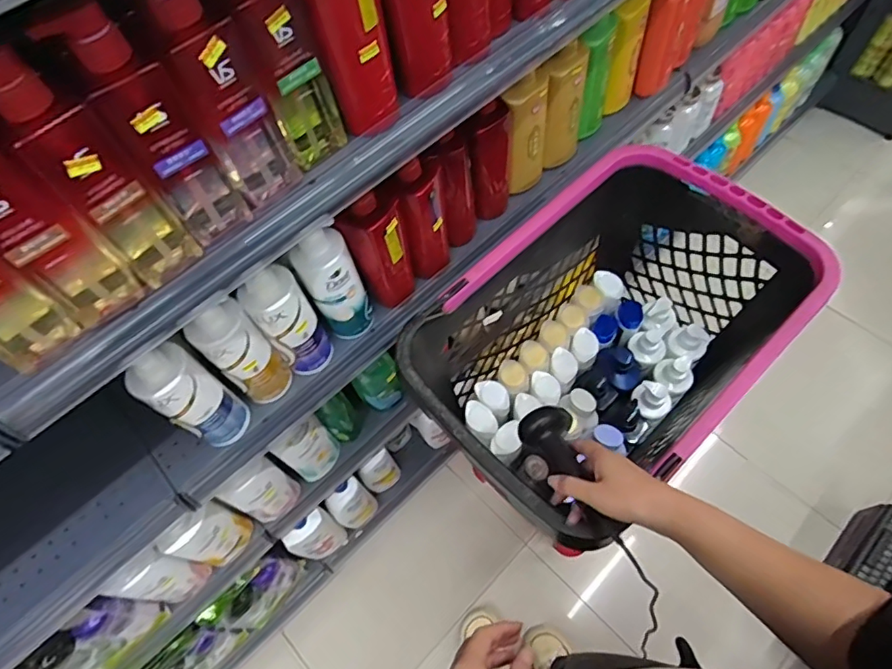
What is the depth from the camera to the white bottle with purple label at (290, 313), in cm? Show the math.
Edges: (254, 273), (327, 366)
Actual size parallel to the image plane ≈ 16.5 cm
Size in pixels = √((327 − 254)² + (366 − 273)²) = 118 px
Focal length ≈ 530 px
Depth = focal length × actual size / size in pixels = 530 × 16.5 / 118 = 74.1 cm
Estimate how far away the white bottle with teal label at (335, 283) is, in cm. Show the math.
Edges: (308, 233), (359, 336)
Actual size parallel to the image plane ≈ 16.9 cm
Size in pixels = √((359 − 308)² + (336 − 233)²) = 115 px
Depth = focal length × actual size / size in pixels = 530 × 16.9 / 115 = 77.9 cm
